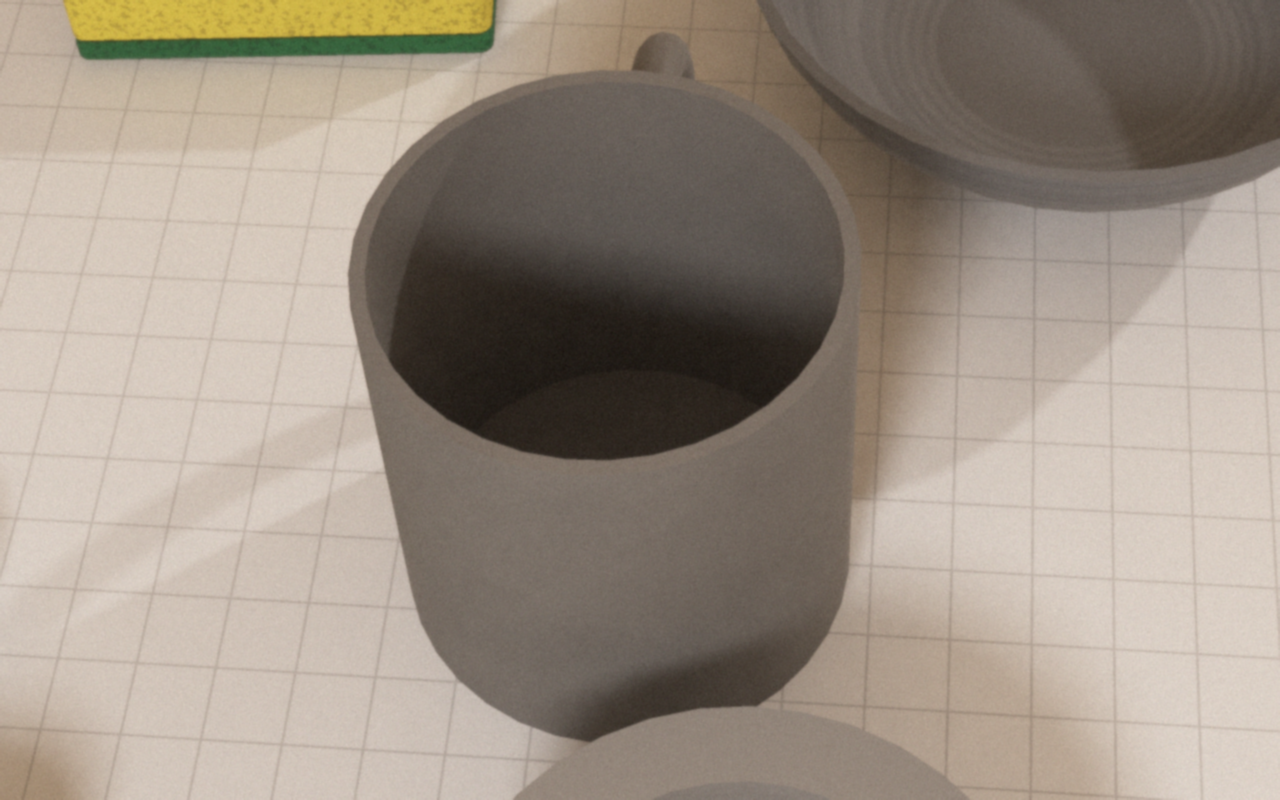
Please report the distance between the lens and the mug near 614,342. Use inches. Answer: About 22 inches.
If I'm looking through this camera, how far away is point 289,674? Use inches. Answer: About 21 inches.
Depth estimate for point 570,217, please. Use inches. Answer: About 21 inches.
Find the distance between point 789,317 and the camera. Use inches. Answer: About 21 inches.
Point 508,622 is how far from the camera? Use inches. Answer: About 19 inches.
At what distance from the camera does point 486,396 appear? Use inches. Answer: About 22 inches.
From the viewpoint of this shot, is point 965,586 under 8.6 inches away? True or false? Answer: False.
I'd like the distance from the camera to point 359,279. Use inches. Answer: About 19 inches.
